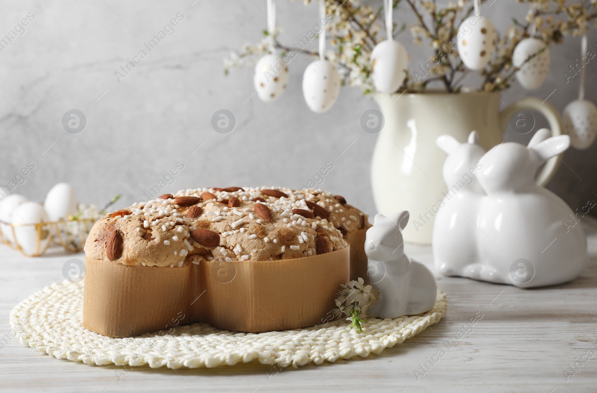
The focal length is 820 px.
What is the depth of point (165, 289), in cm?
69.0
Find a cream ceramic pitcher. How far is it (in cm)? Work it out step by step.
Location: (425, 159)
Endpoints: (373, 190), (538, 98)
Size in the image = √((538 − 373)² + (190 − 98)²) = 189 px
Real size ≈ 22.6 cm
Distance from the camera = focal length × real size / size in the image = 820 × 22.6 / 189 = 98.1 cm
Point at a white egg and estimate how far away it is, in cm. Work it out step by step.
Location: (476, 41)
Endpoints: (474, 70), (477, 15)
Size in the image = √((477 − 474)² + (70 − 15)²) = 55 px
Real size ≈ 5.8 cm
Distance from the camera = focal length × real size / size in the image = 820 × 5.8 / 55 = 86.5 cm
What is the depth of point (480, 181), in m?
0.844
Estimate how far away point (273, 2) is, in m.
1.105
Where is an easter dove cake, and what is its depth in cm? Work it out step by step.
Location: (222, 261)
Endpoints: (86, 277), (363, 242)
Size in the image = √((363 − 86)² + (277 − 242)²) = 279 px
Real size ≈ 23.7 cm
Distance from the camera = focal length × real size / size in the image = 820 × 23.7 / 279 = 69.7 cm
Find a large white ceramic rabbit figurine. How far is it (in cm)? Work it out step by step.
Location: (513, 221)
Endpoints: (491, 281), (547, 130)
Size in the image = √((547 − 491)² + (281 − 130)²) = 161 px
Real size ≈ 16.4 cm
Distance from the camera = focal length × real size / size in the image = 820 × 16.4 / 161 = 83.5 cm
